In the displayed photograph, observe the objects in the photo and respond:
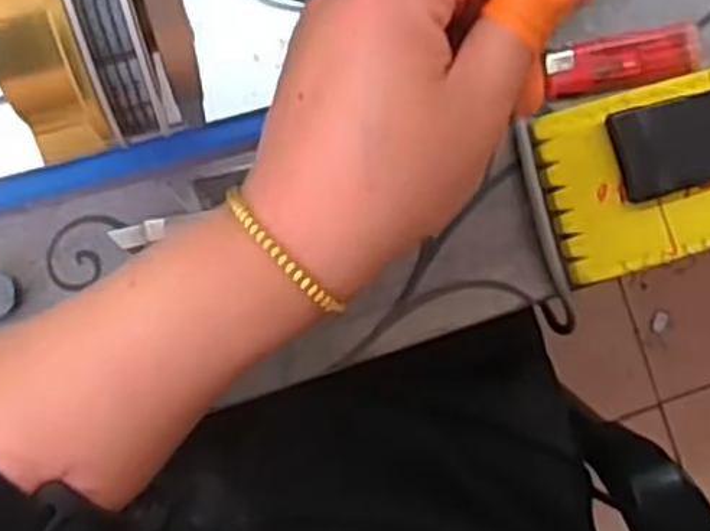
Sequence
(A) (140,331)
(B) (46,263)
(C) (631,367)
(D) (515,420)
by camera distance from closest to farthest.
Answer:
1. (A) (140,331)
2. (B) (46,263)
3. (D) (515,420)
4. (C) (631,367)

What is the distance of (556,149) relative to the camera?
418 mm

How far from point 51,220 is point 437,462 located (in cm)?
20.7

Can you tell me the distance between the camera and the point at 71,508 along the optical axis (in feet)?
0.886

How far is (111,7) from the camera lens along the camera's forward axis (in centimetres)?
21.7

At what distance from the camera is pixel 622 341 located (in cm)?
110.7

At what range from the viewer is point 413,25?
256mm

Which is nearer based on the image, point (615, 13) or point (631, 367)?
point (615, 13)

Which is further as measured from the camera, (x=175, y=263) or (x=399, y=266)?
(x=399, y=266)

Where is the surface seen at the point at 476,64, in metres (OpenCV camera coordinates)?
(0.036, -0.060, 0.269)

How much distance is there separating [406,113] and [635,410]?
0.939 metres

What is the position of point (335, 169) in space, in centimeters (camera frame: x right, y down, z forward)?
(-0.6, -2.8, 26.0)

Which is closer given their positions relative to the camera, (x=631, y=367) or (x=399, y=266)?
(x=399, y=266)

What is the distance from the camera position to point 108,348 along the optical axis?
0.264m

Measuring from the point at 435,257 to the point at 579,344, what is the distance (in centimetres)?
73.5

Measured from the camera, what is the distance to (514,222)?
42.6 centimetres

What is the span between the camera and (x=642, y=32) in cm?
43.0

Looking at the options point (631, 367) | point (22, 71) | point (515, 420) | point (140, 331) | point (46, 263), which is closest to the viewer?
point (22, 71)

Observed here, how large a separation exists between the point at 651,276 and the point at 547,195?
72.5 centimetres

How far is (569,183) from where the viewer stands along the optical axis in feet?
1.376

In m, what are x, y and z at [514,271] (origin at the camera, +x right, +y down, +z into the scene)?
(0.074, 0.003, 0.425)

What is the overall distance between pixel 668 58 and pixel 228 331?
275 mm

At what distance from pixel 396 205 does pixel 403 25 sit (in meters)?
0.051
